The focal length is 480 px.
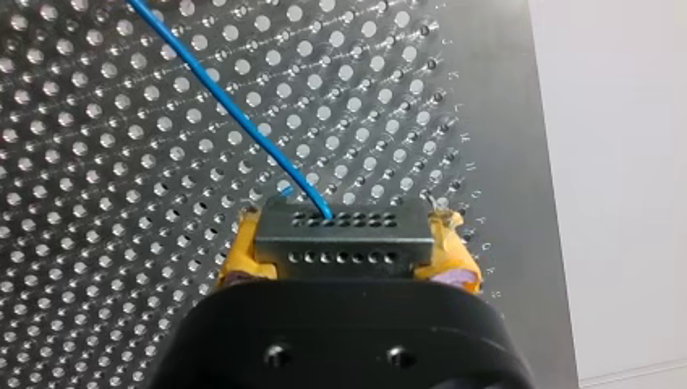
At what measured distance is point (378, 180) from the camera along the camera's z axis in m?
0.322

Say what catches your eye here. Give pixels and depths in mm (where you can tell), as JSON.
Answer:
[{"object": "blue cable", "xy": [238, 115]}, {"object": "dark grey connector", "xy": [341, 239], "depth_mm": 115}]

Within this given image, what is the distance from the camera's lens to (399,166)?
0.318 m

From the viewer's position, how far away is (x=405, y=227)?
0.117 m

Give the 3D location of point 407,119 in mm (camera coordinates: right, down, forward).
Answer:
(42, -52, 307)

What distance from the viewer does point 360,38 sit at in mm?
291

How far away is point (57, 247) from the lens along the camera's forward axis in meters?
0.345

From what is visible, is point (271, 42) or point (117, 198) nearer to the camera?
point (271, 42)

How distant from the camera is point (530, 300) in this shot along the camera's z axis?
0.353 meters

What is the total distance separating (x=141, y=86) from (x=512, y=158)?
24.0 centimetres

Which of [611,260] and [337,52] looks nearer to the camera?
[337,52]

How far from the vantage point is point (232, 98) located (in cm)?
30.5

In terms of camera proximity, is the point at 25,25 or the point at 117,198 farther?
the point at 117,198

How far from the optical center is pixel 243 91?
303mm

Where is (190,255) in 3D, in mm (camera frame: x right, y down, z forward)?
(-108, 39, 345)

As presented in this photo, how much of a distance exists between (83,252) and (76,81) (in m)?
0.121

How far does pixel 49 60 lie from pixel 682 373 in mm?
507
